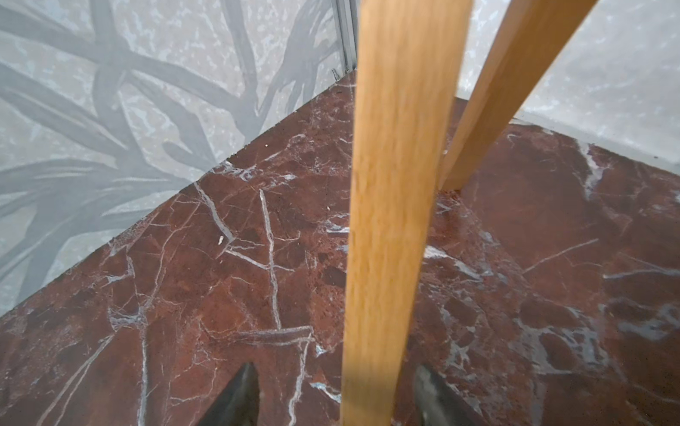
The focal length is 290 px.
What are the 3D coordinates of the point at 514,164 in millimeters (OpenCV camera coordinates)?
(155, -40, 262)

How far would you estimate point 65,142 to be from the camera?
11.34 inches

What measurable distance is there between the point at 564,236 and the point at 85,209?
18.55 inches

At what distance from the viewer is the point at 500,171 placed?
0.850ft

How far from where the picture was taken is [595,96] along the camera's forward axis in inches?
10.63

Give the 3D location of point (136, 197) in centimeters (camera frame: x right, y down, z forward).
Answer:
(-25.5, -1.8, 35.7)

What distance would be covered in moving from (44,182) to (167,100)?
145mm

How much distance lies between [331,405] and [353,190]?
0.534ft

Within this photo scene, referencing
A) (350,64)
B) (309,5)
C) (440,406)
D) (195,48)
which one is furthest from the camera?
(350,64)

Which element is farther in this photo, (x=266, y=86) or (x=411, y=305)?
(x=266, y=86)

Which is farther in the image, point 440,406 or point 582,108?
point 582,108

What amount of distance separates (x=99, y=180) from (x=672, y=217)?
52.3 centimetres

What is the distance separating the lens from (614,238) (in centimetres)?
20.8

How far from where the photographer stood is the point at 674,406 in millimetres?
154

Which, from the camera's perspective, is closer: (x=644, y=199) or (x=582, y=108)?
(x=644, y=199)

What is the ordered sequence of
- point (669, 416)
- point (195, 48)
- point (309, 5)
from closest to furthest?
point (669, 416) < point (195, 48) < point (309, 5)

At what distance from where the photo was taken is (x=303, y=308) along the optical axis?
0.22 m

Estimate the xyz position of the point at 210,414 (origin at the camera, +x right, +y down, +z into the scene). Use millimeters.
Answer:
(-31, 45, 70)

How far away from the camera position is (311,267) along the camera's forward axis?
238mm

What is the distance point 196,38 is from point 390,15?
35.2 cm

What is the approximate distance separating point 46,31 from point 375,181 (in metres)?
0.35

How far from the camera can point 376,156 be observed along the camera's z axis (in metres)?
0.06

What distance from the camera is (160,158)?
0.35m
